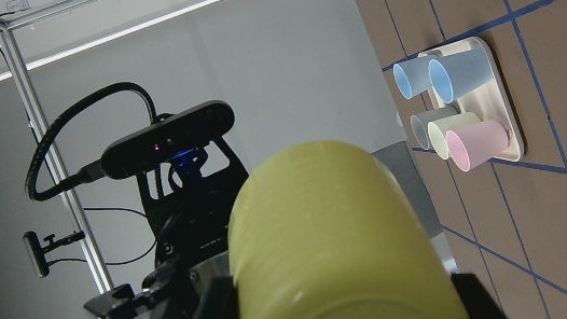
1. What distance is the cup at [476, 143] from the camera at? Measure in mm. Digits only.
847
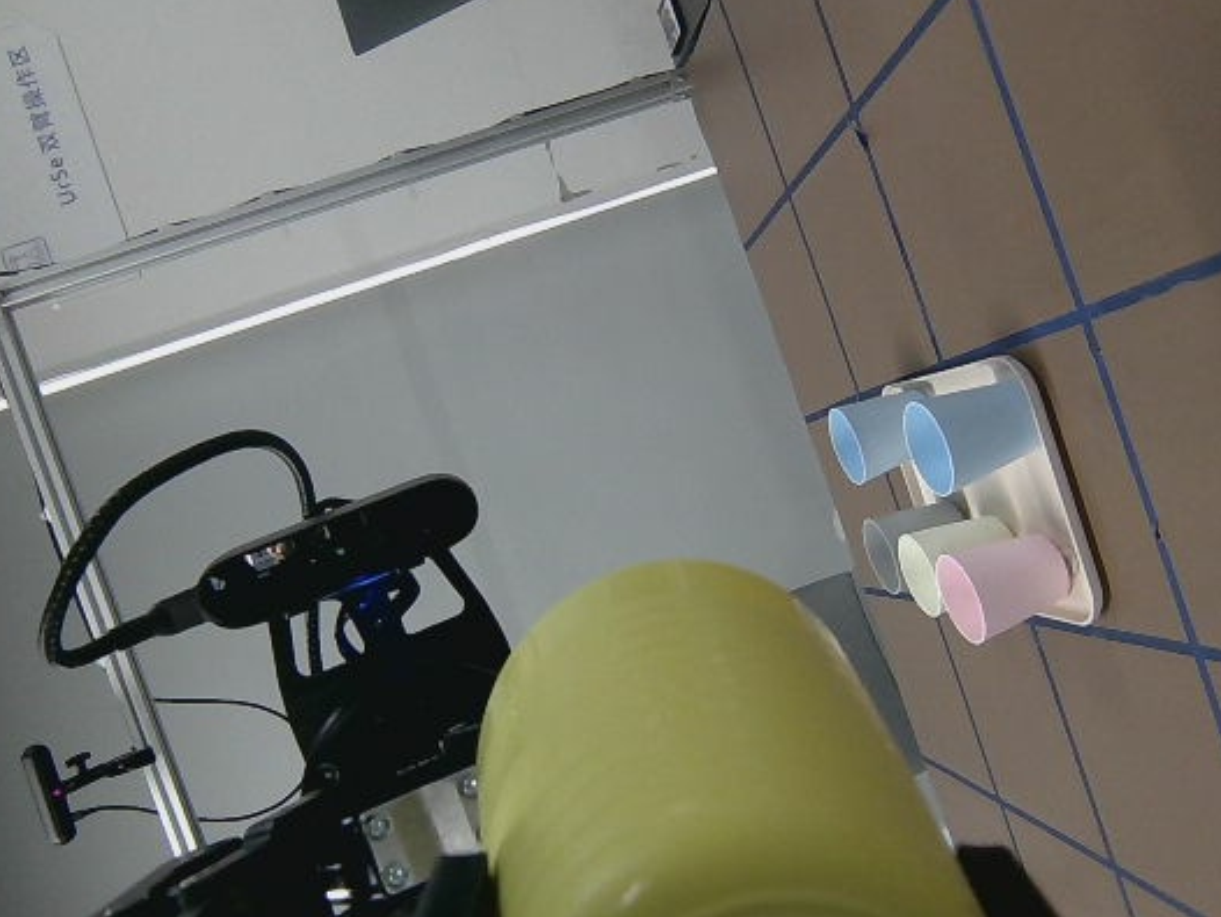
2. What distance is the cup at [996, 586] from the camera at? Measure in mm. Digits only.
852
